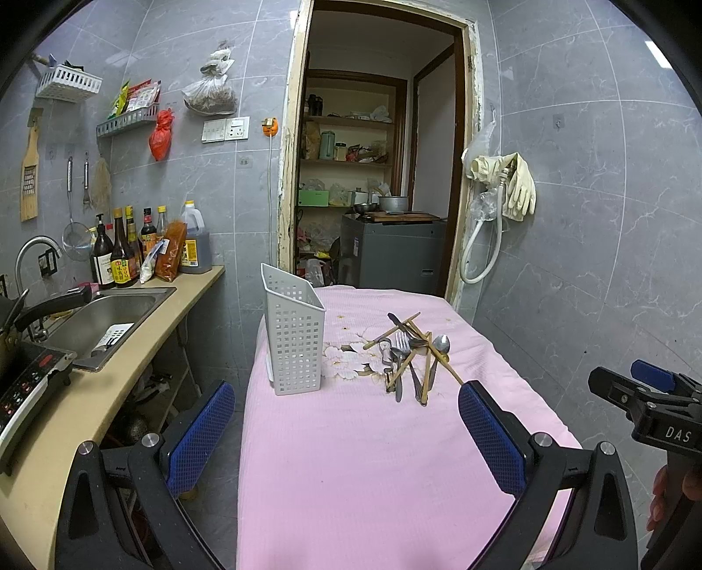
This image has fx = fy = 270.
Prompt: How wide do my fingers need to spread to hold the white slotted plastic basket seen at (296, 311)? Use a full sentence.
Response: For the white slotted plastic basket seen at (296, 311), the width is 7.3 centimetres.

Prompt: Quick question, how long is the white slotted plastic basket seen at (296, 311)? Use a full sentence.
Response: Along its longest axis, the white slotted plastic basket seen at (296, 311) measures 18.2 centimetres.

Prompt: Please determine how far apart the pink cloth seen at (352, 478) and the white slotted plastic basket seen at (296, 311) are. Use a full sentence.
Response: The Euclidean distance from the pink cloth seen at (352, 478) to the white slotted plastic basket seen at (296, 311) measures 20.8 centimetres.

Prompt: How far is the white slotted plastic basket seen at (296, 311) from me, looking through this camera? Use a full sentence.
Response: The depth of the white slotted plastic basket seen at (296, 311) is 32.4 centimetres.

